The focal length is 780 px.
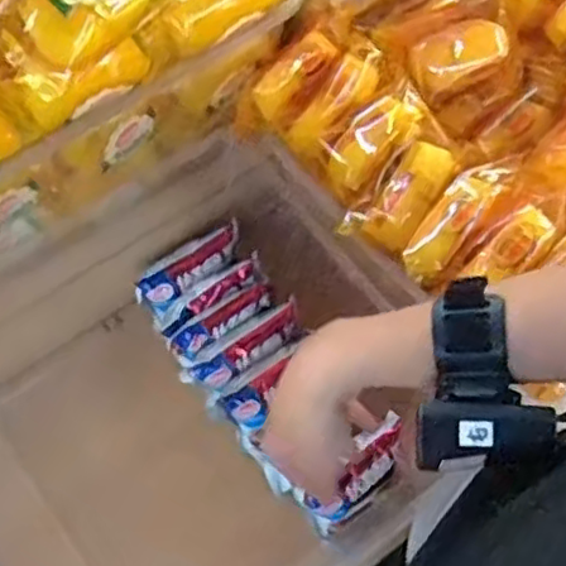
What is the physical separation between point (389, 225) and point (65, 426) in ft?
1.077

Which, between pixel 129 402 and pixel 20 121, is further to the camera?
pixel 129 402

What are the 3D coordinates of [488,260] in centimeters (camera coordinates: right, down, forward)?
(12.9, -1.4, 48.9)

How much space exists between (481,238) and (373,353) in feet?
0.405

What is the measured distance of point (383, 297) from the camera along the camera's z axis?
0.542 metres

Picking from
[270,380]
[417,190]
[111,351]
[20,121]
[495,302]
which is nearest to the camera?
[495,302]

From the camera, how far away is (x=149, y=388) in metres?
0.694

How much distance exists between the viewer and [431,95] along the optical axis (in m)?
0.590

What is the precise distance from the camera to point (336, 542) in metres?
0.589

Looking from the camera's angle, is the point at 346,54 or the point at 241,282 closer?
the point at 346,54

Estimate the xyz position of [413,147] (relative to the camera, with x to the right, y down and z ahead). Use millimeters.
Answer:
(89, -92, 536)

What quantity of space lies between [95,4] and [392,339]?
0.234 m

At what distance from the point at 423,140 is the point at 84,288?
292 mm

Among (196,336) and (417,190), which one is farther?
(196,336)

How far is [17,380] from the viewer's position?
642 mm

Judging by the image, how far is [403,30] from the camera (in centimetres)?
57.6

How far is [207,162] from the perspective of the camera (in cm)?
57.8

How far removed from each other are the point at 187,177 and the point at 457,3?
0.238m

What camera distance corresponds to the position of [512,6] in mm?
582

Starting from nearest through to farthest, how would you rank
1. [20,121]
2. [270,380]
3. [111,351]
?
[20,121] < [270,380] < [111,351]

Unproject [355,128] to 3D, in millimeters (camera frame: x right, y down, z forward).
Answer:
(49, -105, 536)

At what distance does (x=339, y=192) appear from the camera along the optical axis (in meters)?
0.551

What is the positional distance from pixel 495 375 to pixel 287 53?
277 millimetres
